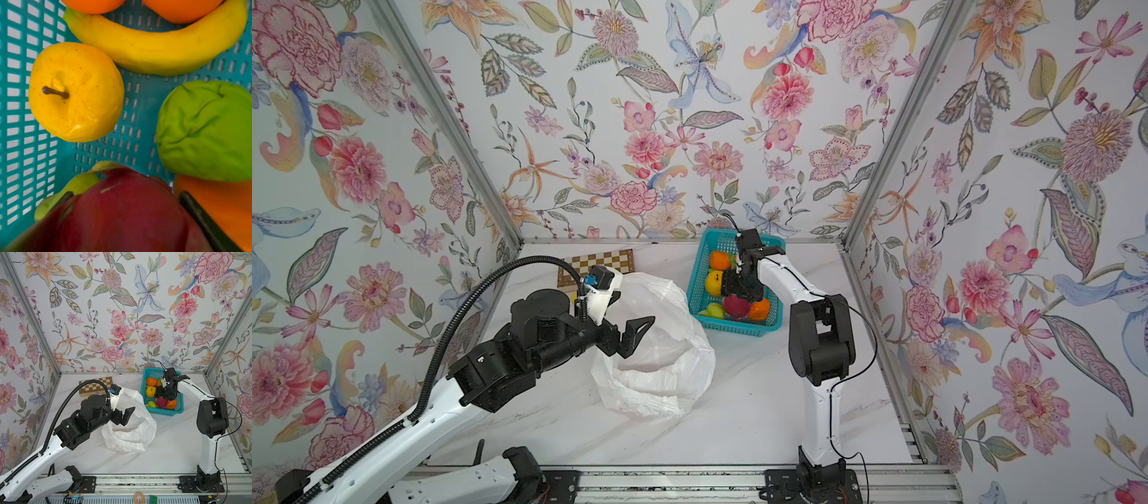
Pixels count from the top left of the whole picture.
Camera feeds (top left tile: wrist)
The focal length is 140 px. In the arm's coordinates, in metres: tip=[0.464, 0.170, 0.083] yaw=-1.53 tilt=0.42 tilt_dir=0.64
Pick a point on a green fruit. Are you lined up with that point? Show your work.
Green fruit: pixel (209, 130)
Going straight down, the gripper lands at: (138, 158)
Error right in the image ≈ 0.052 m
Error up in the image ≈ 0.045 m
Image right, in the arm's axes = (cos(yaw), sin(yaw)) = (cos(-1.53), sin(-1.53)) = (0.041, -0.999)
Image up, in the arm's axes = (-sin(yaw), cos(yaw)) = (0.999, 0.041)
Move = error right × image right + error up × image up = 0.052 × (0.041, -0.999) + 0.045 × (0.999, 0.041) = (0.047, -0.050) m
Goal = tip + move = (0.464, 0.170) + (0.047, -0.050) = (0.511, 0.120) m
Length of the move = √(0.047² + (-0.050)²) = 0.069 m
Lined up (within 0.02 m)? 0.069 ≥ 0.02, so no
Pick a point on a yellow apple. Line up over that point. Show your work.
Yellow apple: pixel (76, 91)
Going straight down, the gripper lands at: (138, 158)
Error right in the image ≈ -0.032 m
Error up in the image ≈ 0.067 m
Image right, in the arm's axes = (cos(yaw), sin(yaw)) = (cos(-1.53), sin(-1.53)) = (0.041, -0.999)
Image up, in the arm's axes = (-sin(yaw), cos(yaw)) = (0.999, 0.041)
Move = error right × image right + error up × image up = -0.032 × (0.041, -0.999) + 0.067 × (0.999, 0.041) = (0.066, 0.035) m
Goal = tip + move = (0.464, 0.170) + (0.066, 0.035) = (0.530, 0.205) m
Length of the move = √(0.066² + 0.035²) = 0.075 m
Lined up to begin with (within 0.02 m)? 0.075 ≥ 0.02, so no
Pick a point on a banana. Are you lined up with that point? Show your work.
Banana: pixel (157, 50)
Going straight down, the gripper lands at: (138, 158)
Error right in the image ≈ 0.020 m
Error up in the image ≈ 0.098 m
Image right, in the arm's axes = (cos(yaw), sin(yaw)) = (cos(-1.53), sin(-1.53)) = (0.041, -0.999)
Image up, in the arm's axes = (-sin(yaw), cos(yaw)) = (0.999, 0.041)
Move = error right × image right + error up × image up = 0.020 × (0.041, -0.999) + 0.098 × (0.999, 0.041) = (0.099, -0.016) m
Goal = tip + move = (0.464, 0.170) + (0.099, -0.016) = (0.563, 0.154) m
Length of the move = √(0.099² + (-0.016)²) = 0.100 m
Lined up (within 0.02 m)? 0.100 ≥ 0.02, so no
